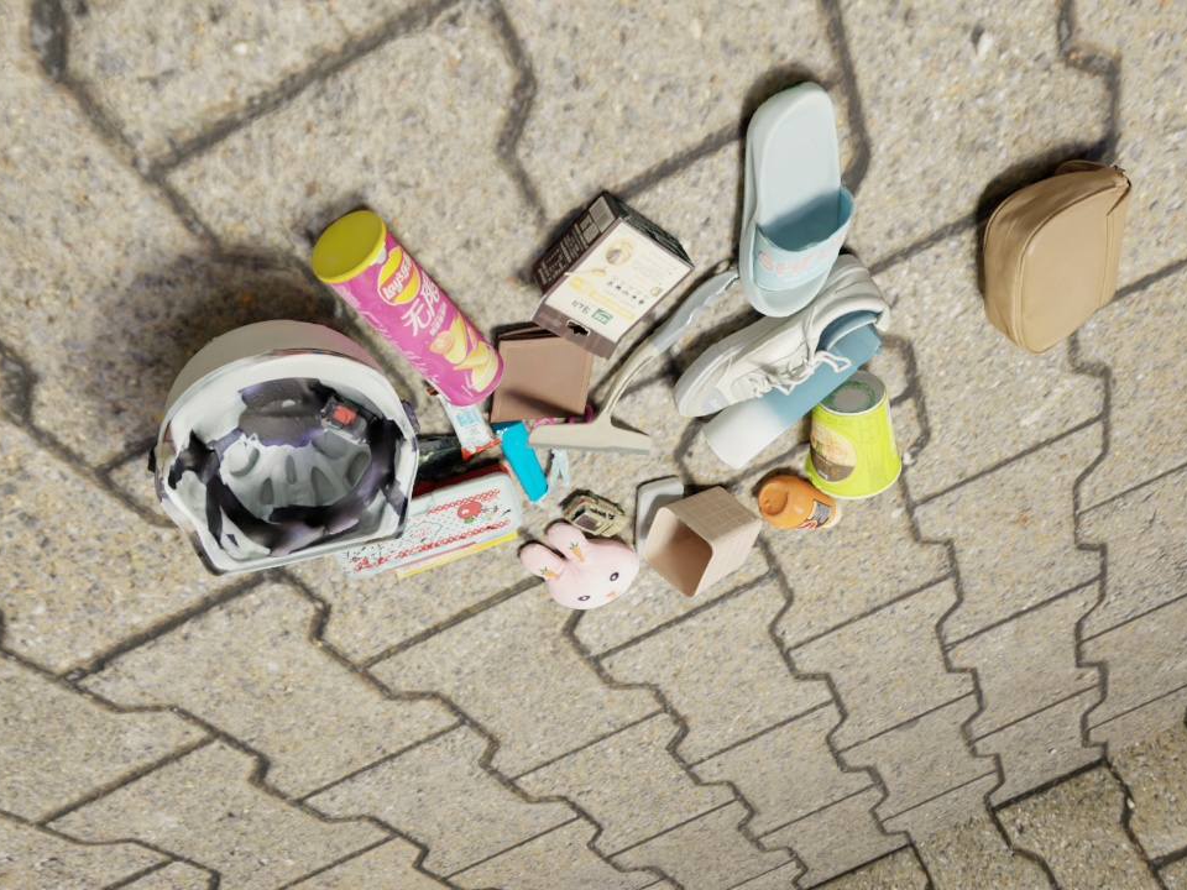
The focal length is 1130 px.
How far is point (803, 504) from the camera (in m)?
1.414
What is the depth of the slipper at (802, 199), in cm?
104.1
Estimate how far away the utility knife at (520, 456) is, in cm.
125.0
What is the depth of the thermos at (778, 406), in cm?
125.0
